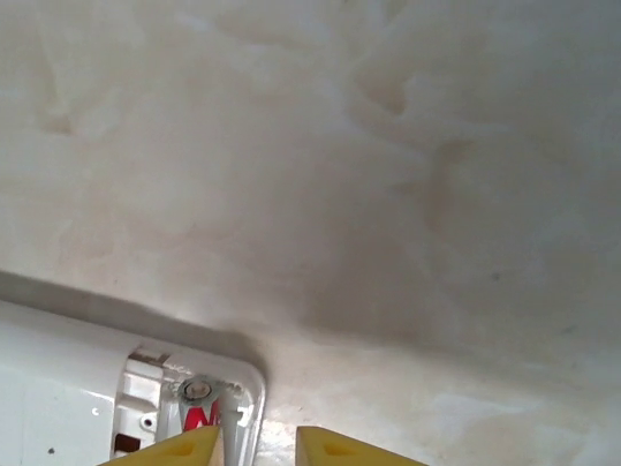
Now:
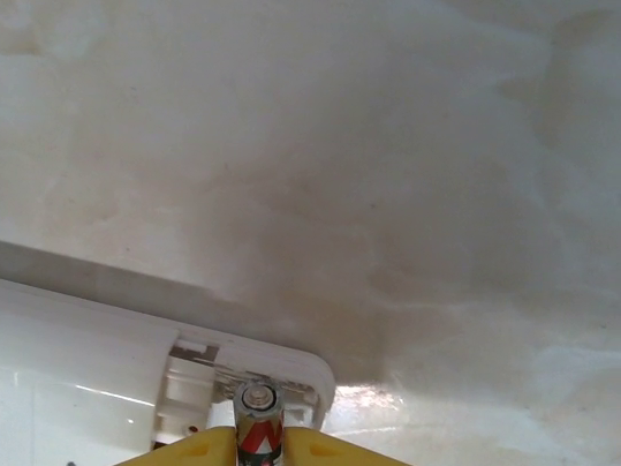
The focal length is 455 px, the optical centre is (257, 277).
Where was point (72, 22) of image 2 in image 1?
[96, 115]
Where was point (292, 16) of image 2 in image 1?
[249, 125]
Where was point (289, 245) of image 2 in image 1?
[238, 290]
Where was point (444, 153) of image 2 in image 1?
[356, 231]
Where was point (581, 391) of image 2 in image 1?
[469, 434]
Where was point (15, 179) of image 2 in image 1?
[40, 220]
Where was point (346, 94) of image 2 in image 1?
[285, 181]
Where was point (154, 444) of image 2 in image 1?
[117, 435]
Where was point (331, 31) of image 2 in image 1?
[276, 137]
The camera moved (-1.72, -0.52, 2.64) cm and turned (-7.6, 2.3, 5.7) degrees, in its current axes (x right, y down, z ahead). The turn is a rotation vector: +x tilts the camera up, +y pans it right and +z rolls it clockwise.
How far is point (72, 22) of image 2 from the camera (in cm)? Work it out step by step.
Match in image 1: (96, 115)
Lens distortion: small
With the camera's turn undone = (96, 115) rotated by (7.6, -2.3, -5.7) degrees = (46, 59)
Shift in y = 59 - 22 = 37 px
Pixels from centre = 59 - 277 = -218 px
Depth = (focal length * move down - pixels from centre * move ahead) / shift = (455 * (-0.52) - (-218) * 2.64) / 37 = (-236.6 - (-575.52)) / 37 = 338.92 / 37 = 9.2 cm
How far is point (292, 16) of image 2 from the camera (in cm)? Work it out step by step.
Match in image 1: (249, 125)
Lens distortion: small
With the camera's turn undone = (249, 125) rotated by (7.6, -2.3, -5.7) degrees = (211, 57)
Shift in x = 211 - 292 = -81 px
Pixels from centre = 211 - 257 = -46 px
Depth = (focal length * move right - pixels from centre * move ahead) / shift = (455 * (-1.72) - (-46) * 2.64) / (-81) = (-782.6 - (-121.44)) / (-81) = -661.16 / (-81) = 8.2 cm
